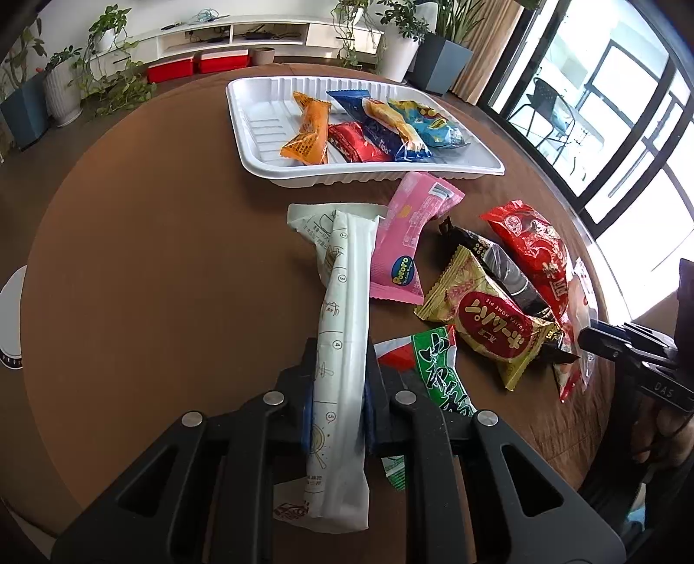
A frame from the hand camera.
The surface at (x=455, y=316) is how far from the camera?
158 mm.

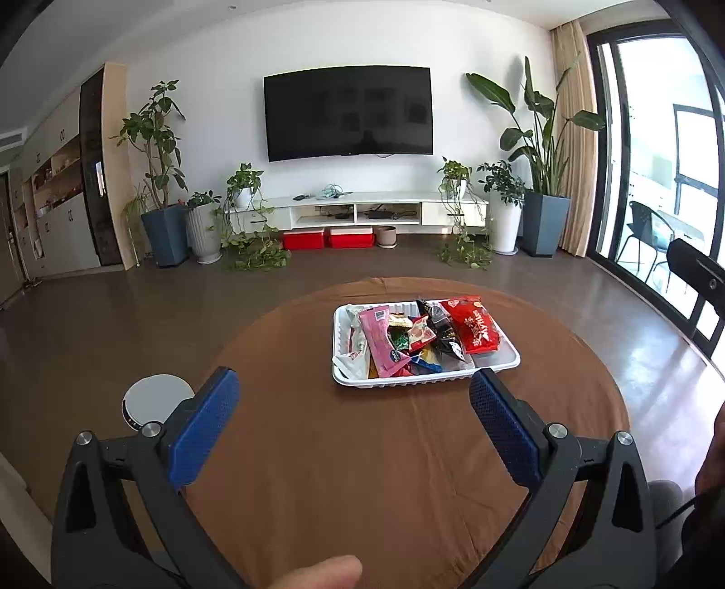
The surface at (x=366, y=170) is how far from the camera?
2080 mm.

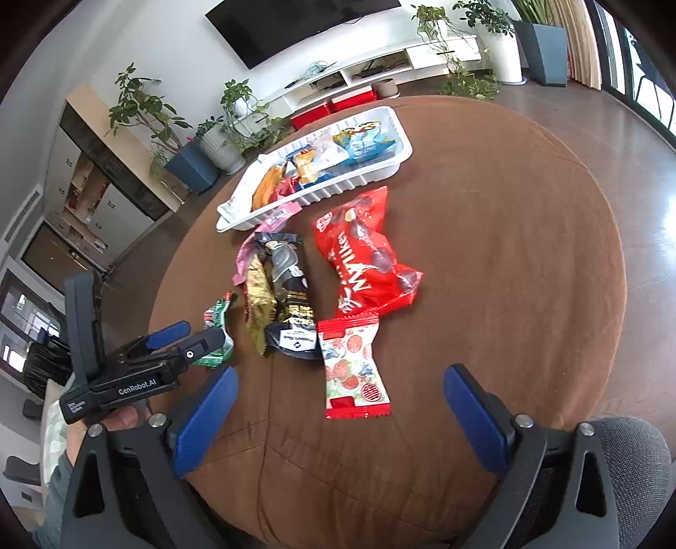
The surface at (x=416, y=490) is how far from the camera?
107 mm.

